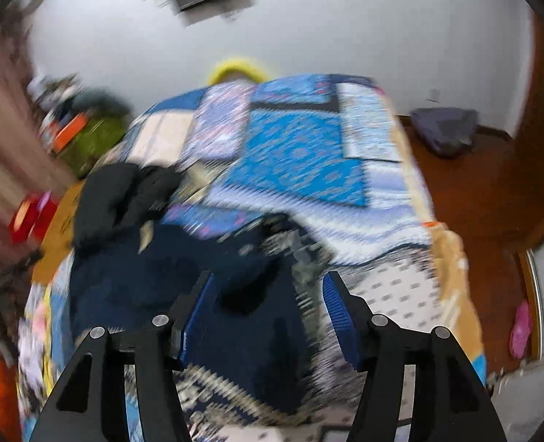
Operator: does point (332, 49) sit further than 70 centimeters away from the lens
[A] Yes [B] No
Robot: [A]
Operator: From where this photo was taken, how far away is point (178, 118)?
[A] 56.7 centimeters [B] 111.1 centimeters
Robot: [A]
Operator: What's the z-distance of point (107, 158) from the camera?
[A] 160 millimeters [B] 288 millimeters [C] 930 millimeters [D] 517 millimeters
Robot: [C]
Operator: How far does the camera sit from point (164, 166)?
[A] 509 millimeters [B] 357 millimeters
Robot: [A]
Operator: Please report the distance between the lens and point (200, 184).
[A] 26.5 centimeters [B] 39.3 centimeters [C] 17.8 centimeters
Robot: [B]
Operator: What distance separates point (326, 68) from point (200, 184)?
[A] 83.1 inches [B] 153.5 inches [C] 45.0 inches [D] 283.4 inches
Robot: [C]
